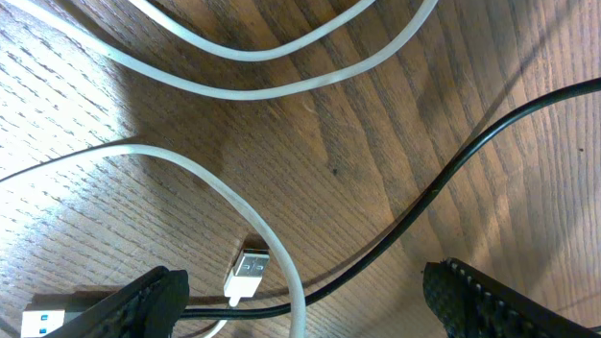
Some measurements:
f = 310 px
Question: What distance is the surface at [526, 201] from the camera at?
a: 44 millimeters
b: 188 millimeters
c: 91 millimeters
Answer: b

Question: Is distance camera to the surface at [43, 107] smaller than 200 millimeters?
a: No
b: Yes
Answer: b

Question: What's the distance from my viewpoint to the surface at [41, 104]?
a: 87 millimeters
b: 159 millimeters
c: 26 millimeters
d: 48 millimeters
Answer: a

Question: Which of the surface at [432, 241] and the surface at [151, 160] is at the front, depth-wise?
a: the surface at [432, 241]
b: the surface at [151, 160]
Answer: b

